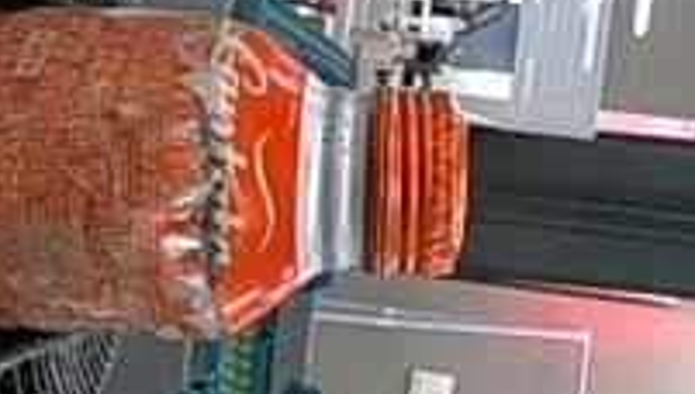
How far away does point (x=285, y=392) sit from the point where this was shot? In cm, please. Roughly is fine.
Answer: 60 centimetres.
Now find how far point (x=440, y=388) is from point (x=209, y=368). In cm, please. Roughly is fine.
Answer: 209 centimetres.
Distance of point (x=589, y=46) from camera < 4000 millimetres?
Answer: Yes.
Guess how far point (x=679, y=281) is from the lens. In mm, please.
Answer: 1560 millimetres.
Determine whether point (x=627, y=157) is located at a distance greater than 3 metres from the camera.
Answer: No.
